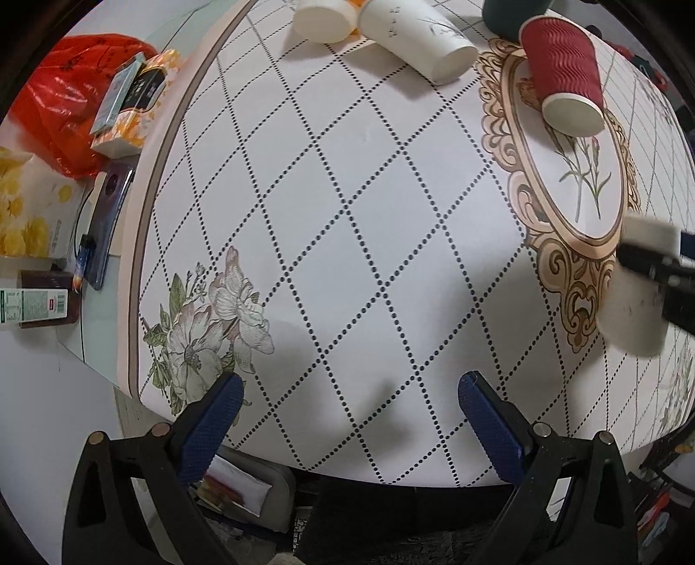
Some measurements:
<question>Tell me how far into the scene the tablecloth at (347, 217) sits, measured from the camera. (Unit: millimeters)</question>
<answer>187 millimeters</answer>
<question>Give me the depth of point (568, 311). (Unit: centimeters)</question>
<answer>16.4 centimeters</answer>
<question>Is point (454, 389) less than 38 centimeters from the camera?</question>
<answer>Yes</answer>
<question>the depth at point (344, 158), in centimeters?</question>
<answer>18.6 centimeters</answer>
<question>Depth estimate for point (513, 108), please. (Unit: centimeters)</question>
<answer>16.4 centimeters</answer>
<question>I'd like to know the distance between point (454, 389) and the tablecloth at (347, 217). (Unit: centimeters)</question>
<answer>14.9 centimeters</answer>
